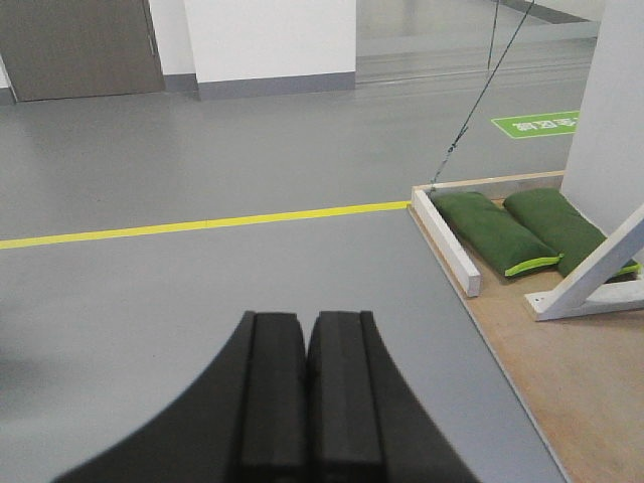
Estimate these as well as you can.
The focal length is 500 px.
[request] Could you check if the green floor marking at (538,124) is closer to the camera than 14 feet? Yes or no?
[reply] yes
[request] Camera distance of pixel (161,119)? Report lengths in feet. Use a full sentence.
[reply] The estimated depth of pixel (161,119) from the camera is 9.1 feet.
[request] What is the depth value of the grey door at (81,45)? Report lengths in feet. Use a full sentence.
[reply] The distance from the camera to the grey door at (81,45) is 9.8 feet.
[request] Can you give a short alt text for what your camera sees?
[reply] Grey floor with yellow line and green bags
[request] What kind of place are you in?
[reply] You are indoors, in a room with a smooth grey floor and white walls.
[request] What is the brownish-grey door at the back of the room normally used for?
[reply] It is normally used to get in and out of a room and to close it off.
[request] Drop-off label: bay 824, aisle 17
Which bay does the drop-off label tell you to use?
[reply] Bay 824
